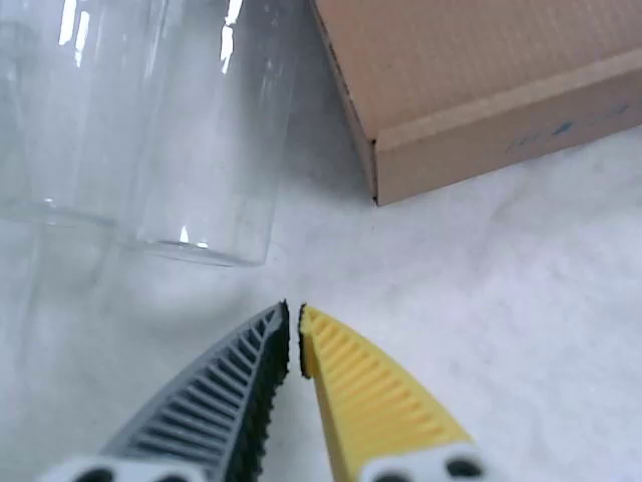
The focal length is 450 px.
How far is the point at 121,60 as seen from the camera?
0.587ft

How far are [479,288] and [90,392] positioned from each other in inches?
5.58

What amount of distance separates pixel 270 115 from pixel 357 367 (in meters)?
0.10

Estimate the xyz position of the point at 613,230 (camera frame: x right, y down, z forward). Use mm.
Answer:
(99, -4, 154)

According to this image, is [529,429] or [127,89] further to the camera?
[127,89]

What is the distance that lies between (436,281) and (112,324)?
118 mm

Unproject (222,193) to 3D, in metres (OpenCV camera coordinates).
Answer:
(-0.035, -0.017, 0.160)

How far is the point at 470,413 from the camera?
5.81 inches

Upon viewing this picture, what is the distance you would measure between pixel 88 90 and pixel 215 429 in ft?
0.49

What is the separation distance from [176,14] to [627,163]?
173 mm

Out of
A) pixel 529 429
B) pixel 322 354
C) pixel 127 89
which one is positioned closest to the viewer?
pixel 322 354

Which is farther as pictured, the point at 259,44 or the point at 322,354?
the point at 259,44

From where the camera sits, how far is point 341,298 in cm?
15.9

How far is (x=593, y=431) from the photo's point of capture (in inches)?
5.62

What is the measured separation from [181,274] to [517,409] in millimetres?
123

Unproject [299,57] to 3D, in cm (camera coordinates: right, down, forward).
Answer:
(-0.8, -7.1, 17.6)

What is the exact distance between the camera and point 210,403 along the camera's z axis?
0.298 feet

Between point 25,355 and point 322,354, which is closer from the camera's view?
point 322,354

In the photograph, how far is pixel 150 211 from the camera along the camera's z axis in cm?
16.4

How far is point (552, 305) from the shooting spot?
0.15 meters

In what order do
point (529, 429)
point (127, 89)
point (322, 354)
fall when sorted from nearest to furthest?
point (322, 354) → point (529, 429) → point (127, 89)

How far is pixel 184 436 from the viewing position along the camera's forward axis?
0.08m

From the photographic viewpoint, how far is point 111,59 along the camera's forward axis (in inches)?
7.06
